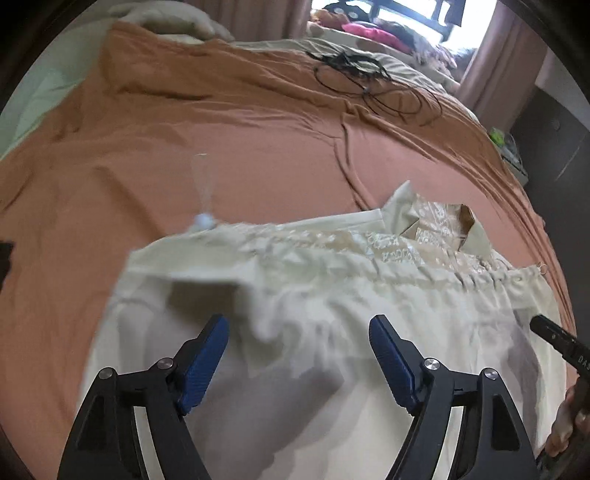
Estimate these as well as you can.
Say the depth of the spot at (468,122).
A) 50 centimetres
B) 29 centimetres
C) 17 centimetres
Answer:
A
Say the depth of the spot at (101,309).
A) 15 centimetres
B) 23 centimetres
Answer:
A
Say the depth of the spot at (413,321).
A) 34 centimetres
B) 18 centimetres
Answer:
B
